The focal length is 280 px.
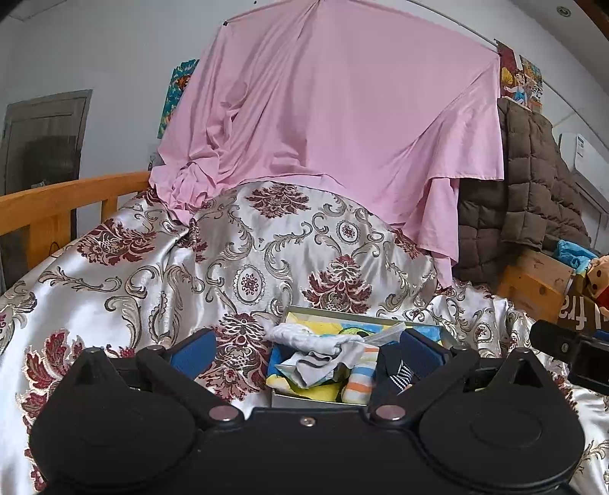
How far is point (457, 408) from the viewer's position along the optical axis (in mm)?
56

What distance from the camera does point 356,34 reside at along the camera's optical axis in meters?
0.88

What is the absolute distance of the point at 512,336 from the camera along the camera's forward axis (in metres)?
0.46

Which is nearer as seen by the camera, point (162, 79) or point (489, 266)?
point (489, 266)

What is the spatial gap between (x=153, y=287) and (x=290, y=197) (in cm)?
47.5

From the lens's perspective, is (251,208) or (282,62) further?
(282,62)

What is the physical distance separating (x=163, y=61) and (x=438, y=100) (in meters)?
1.20

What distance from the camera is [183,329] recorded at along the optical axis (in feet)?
1.23

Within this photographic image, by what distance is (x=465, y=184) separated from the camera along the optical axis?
777 millimetres

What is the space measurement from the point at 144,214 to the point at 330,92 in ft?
2.59

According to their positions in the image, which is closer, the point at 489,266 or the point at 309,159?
the point at 489,266

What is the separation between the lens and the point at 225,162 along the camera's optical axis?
0.94m

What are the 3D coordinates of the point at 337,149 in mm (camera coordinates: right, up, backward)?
(106, 414, -979)

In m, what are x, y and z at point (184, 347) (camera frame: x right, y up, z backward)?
(-0.053, -0.037, -0.111)

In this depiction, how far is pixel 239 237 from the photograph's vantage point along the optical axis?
596mm

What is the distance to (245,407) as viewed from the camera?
1.024 ft

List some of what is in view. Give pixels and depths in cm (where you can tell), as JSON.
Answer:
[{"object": "shallow open box", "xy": [327, 312], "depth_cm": 55.4}, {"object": "silvery brocade cover", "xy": [126, 289], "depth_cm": 30.9}, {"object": "wooden bed rail", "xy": [57, 197]}, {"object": "crumpled grey sock", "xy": [318, 365], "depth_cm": 33.9}]

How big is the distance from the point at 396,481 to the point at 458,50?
1476mm
